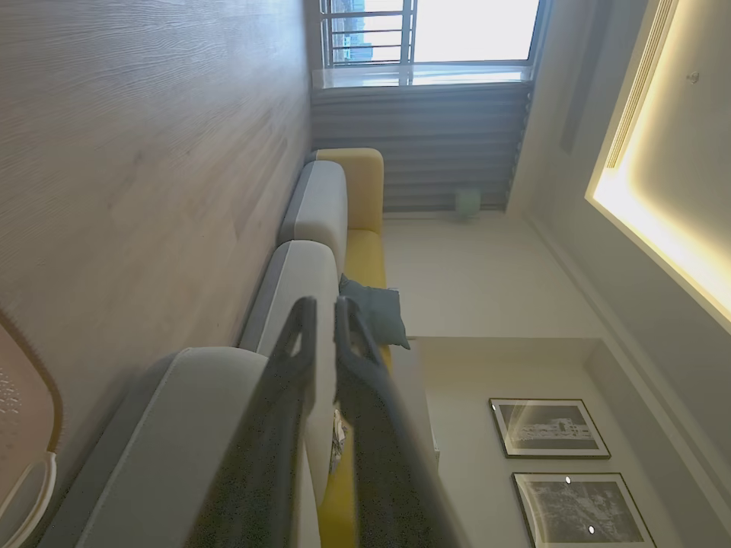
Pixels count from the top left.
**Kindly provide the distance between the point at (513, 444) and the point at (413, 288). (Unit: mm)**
1236 millimeters.

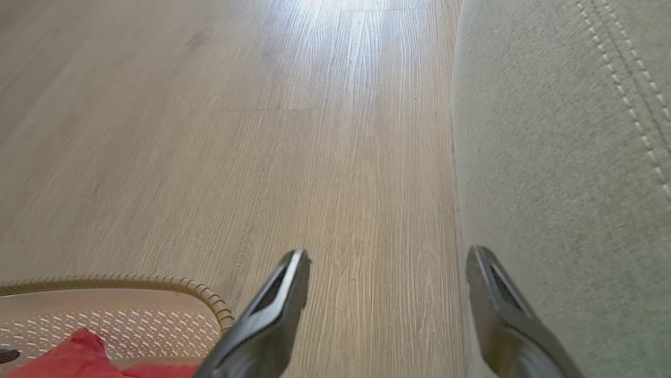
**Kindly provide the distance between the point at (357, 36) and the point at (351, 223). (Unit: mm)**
427 millimeters.

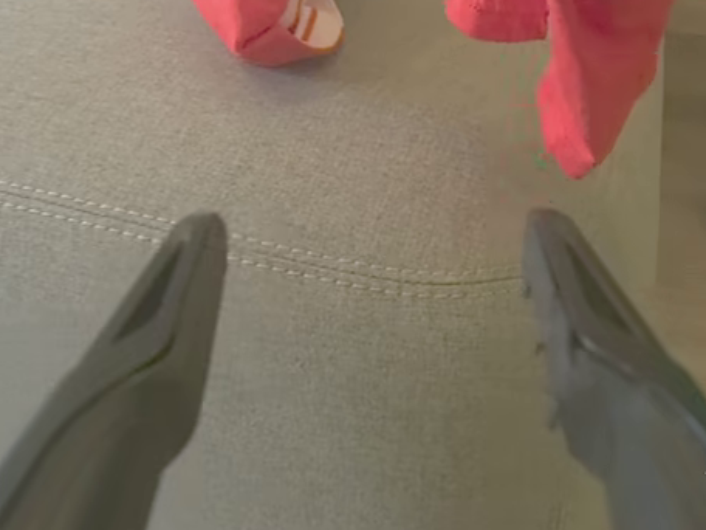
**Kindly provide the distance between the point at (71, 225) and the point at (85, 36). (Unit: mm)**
113 millimeters.

